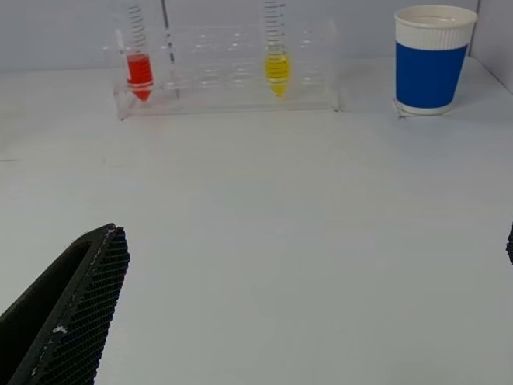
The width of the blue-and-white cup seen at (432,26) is 64 millimetres.
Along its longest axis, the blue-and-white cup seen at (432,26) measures 111 millimetres.
